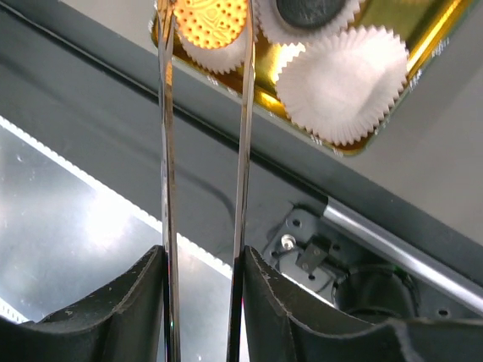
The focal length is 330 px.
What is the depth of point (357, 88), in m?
0.233
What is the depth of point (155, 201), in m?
0.357
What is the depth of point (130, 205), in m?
0.374
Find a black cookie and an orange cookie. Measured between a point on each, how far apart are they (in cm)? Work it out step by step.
Black cookie: at (309, 14), depth ≈ 21.8 cm
Orange cookie: at (211, 24), depth ≈ 15.1 cm
Difference in the image plane ≈ 7.8 cm
Depth difference = 21.8 - 15.1 = 6.7 cm
Distance = sqrt(difference in the image plane^2 + depth difference^2) = sqrt(7.8^2 + 6.7^2) = 10.3 cm
